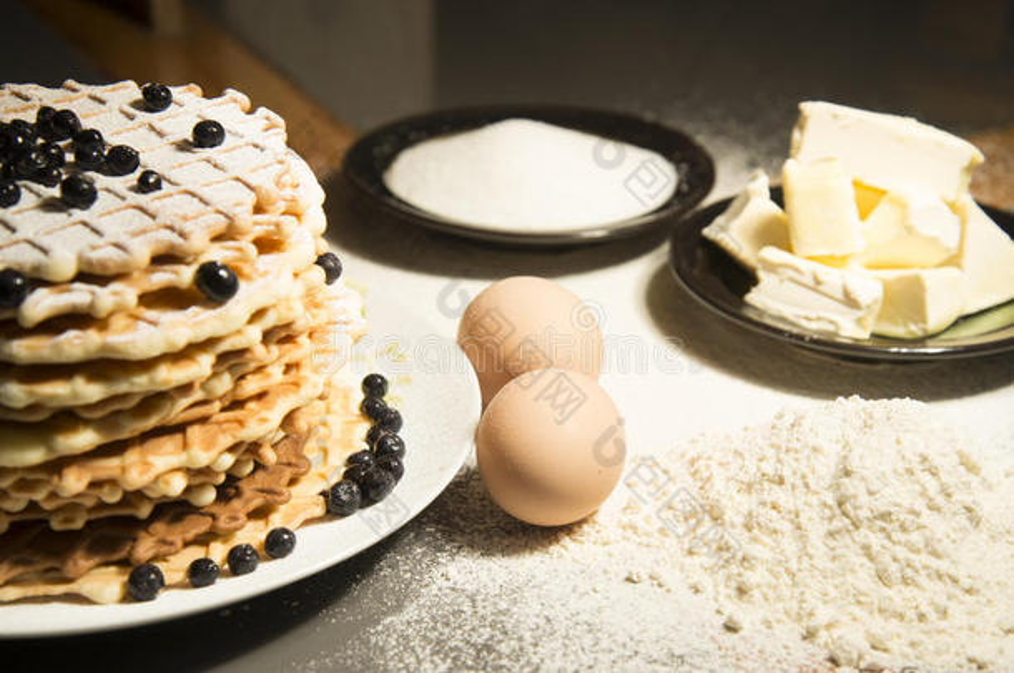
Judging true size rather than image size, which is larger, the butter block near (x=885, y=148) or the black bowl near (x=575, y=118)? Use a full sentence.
Judging true size, the larger of the butter block near (x=885, y=148) and the black bowl near (x=575, y=118) is the black bowl.
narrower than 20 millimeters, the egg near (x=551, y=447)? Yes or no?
no
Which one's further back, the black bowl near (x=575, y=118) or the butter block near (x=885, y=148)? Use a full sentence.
When the black bowl near (x=575, y=118) and the butter block near (x=885, y=148) are compared by camera distance, the farther is the black bowl.
